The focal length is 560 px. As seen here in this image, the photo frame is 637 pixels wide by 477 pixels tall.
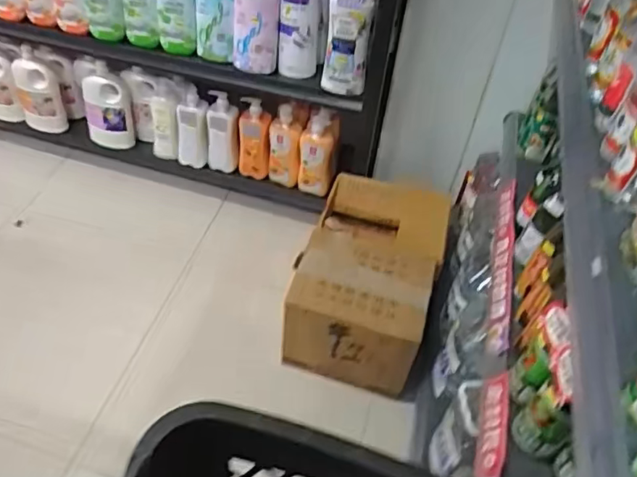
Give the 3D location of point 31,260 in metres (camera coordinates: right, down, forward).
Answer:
(-1.132, 0.085, 2.138)

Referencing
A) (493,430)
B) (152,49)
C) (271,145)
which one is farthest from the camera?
(271,145)

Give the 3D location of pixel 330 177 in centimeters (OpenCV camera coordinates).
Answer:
(3.2, -16.8, 152.3)

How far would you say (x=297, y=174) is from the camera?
60.99 inches

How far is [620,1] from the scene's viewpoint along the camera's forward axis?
29.85 inches

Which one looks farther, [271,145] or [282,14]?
[271,145]

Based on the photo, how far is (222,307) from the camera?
1660 millimetres

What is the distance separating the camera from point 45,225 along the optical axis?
200.7 centimetres

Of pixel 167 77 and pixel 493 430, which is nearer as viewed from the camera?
pixel 493 430

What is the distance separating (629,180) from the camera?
652 millimetres

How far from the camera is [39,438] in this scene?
1.22 metres

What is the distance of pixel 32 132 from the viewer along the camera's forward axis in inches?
64.73

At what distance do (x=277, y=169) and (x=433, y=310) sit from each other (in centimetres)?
57.0

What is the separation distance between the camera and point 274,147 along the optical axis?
4.946ft

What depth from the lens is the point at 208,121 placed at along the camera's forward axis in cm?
150.8

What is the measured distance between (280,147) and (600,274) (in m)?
1.03

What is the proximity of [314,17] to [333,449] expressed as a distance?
96.7 cm

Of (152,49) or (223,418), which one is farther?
(152,49)

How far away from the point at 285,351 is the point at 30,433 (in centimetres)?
59.9

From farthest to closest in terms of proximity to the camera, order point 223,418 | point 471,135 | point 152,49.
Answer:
1. point 471,135
2. point 152,49
3. point 223,418

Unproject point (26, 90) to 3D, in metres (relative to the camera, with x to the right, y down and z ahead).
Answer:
(-0.830, -0.422, 1.510)

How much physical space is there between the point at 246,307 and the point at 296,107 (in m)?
0.60

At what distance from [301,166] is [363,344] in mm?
542
